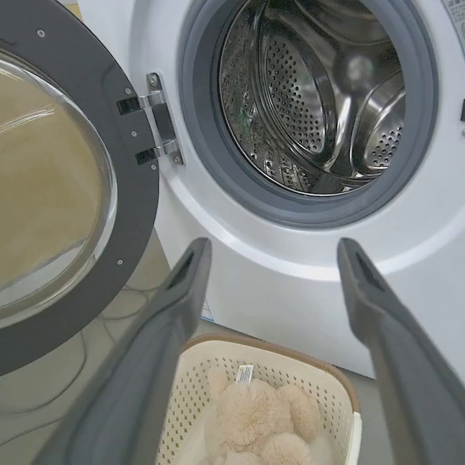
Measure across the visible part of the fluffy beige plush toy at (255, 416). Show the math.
Physical span ≈ 16.3 cm
Edges: (210, 416), (319, 416)
Apparent span = 319 − 210 = 109 px
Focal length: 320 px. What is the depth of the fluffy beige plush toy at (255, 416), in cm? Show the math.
Distance from the camera = focal length × physical span ÷ apparent span = 320 × 16.3 ÷ 109 = 47.9 cm
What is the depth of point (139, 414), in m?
0.06
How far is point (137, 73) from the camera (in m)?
0.47
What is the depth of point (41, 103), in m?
0.39
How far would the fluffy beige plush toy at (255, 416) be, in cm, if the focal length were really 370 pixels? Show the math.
Distance from the camera = focal length × physical span ÷ apparent span = 370 × 16.3 ÷ 109 = 55.3 cm
